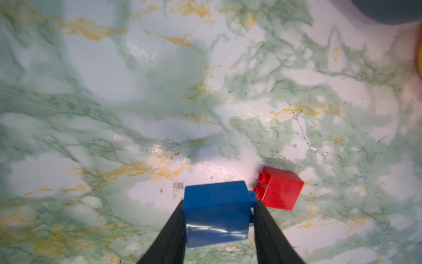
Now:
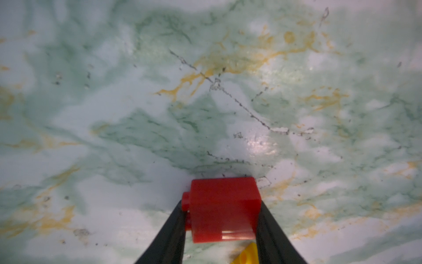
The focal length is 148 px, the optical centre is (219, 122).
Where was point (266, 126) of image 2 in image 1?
[308, 144]
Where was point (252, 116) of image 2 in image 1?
[304, 137]
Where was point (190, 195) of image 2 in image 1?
[265, 172]
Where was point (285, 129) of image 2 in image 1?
[316, 149]
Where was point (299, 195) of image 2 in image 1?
[310, 193]
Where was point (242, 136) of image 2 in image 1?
[296, 147]
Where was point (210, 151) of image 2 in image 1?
[278, 150]
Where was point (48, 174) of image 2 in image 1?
[190, 137]
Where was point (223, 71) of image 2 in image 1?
[301, 112]
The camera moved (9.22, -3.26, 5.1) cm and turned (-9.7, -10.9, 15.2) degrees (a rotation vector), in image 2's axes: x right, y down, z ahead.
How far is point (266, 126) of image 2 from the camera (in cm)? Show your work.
In image 1: (308, 144)
Lens distortion: small
With the camera's turn undone = (308, 144) rotated by (9.7, 10.9, -15.2) degrees = (352, 89)
Shift in x = 352 - 266 = 86 px
Pixels from centre = 352 - 219 = 133 px
Depth = (focal length · move right - pixels from centre · move ahead) / shift = (148 · 9.22 - 133 · 5.1) / 86 = (1364.56 - 678.3) / 86 = 686.26 / 86 = 8.0 cm
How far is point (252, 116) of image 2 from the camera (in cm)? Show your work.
In image 1: (304, 137)
Lens distortion: small
With the camera's turn undone = (304, 137) rotated by (9.7, 10.9, -15.2) degrees = (345, 82)
Shift in x = 345 - 252 = 93 px
Pixels from centre = 345 - 219 = 126 px
Depth = (focal length · move right - pixels from centre · move ahead) / shift = (148 · 9.22 - 126 · 5.1) / 93 = (1364.56 - 642.6) / 93 = 721.96 / 93 = 7.8 cm
